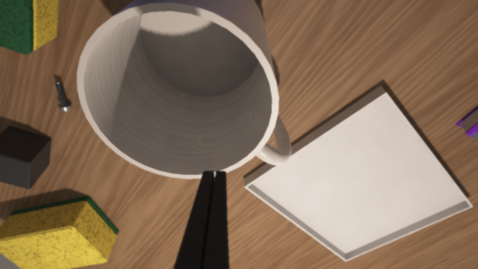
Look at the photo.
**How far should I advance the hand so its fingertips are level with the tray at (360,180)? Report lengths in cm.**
12.0

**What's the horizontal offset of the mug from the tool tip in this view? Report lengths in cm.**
3.4 left

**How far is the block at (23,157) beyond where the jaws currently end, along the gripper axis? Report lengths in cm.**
9.4

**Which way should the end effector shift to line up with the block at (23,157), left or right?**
left

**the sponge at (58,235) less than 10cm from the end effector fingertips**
No

